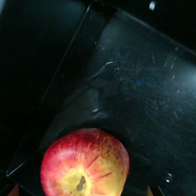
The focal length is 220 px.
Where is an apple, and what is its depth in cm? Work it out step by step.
Position in the image: (85, 172)
Endpoints: (43, 157), (123, 186)
Size in pixels = √((123 - 43)² + (186 - 157)²) = 85 px
Physical size ≈ 6.6 cm
Depth = focal length · physical size / size in pixels = 220 · 6.6 / 85 = 17.1 cm
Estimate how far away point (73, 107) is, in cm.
22.4
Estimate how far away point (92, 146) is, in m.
0.163
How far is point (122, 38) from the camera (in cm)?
20.1
